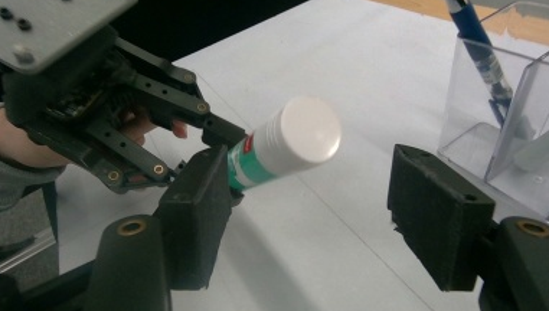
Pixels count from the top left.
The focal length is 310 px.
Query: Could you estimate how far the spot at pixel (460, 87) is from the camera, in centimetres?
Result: 19.9 centimetres.
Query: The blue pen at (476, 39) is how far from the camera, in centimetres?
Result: 17.7 centimetres.
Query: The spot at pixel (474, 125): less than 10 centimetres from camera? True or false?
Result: False.
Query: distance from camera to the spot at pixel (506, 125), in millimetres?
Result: 182 millimetres.
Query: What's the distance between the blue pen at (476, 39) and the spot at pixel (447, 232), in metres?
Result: 0.154 metres.
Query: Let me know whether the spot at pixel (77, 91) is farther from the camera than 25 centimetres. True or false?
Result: False.
